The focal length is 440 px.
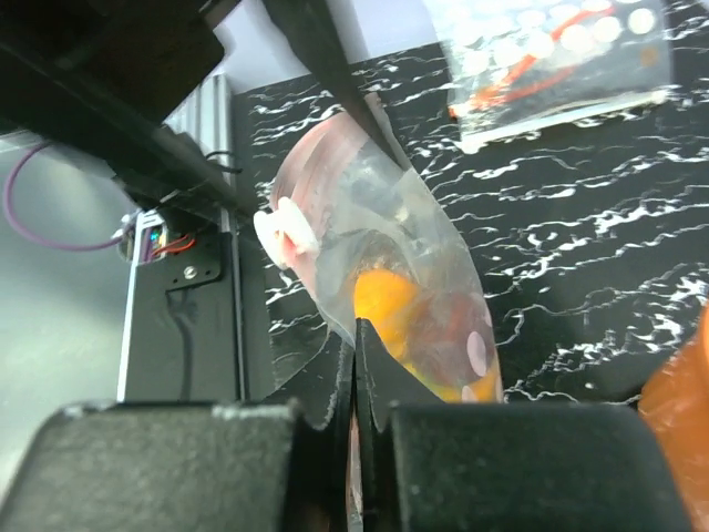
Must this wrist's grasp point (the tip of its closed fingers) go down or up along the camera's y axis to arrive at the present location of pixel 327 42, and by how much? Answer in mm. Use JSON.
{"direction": "up", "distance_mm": 82}

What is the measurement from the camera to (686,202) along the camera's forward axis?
475 millimetres

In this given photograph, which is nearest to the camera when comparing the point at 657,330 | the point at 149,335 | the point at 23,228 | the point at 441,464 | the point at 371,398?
the point at 441,464

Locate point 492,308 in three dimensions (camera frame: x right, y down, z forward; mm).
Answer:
(137, 39, 444)

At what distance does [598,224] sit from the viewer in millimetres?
476

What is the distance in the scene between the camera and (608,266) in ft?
1.474

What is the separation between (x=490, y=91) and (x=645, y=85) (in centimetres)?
19.7

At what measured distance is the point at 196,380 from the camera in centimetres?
44.8

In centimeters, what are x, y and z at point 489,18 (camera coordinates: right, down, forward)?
(16.8, -32.5, 55.4)

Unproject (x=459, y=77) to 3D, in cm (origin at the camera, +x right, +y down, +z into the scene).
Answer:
(13.0, -25.0, 55.8)

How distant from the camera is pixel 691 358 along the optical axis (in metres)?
0.269

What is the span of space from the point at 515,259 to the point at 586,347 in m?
0.113

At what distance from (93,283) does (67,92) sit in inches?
20.41

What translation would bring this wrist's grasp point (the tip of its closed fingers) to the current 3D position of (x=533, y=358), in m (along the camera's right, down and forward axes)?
(0.168, 0.064, 0.263)

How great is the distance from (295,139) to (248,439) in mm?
624

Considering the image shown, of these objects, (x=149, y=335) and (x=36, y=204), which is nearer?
(x=149, y=335)

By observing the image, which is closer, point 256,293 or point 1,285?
point 256,293

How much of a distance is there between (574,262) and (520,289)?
6.7cm

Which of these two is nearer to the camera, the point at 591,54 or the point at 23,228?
the point at 591,54

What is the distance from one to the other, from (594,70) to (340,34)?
545 millimetres

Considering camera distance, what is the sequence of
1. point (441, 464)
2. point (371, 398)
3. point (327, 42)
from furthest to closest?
point (327, 42)
point (371, 398)
point (441, 464)

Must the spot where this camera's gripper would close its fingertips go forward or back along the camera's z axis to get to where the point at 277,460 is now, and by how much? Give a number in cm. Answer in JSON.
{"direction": "back", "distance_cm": 11.7}

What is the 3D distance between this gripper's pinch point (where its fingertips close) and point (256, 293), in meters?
0.365

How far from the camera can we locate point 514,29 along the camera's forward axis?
54.0 cm

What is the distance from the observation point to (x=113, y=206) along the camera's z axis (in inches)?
23.59

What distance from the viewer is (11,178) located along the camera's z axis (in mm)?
651

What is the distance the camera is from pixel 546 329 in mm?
425
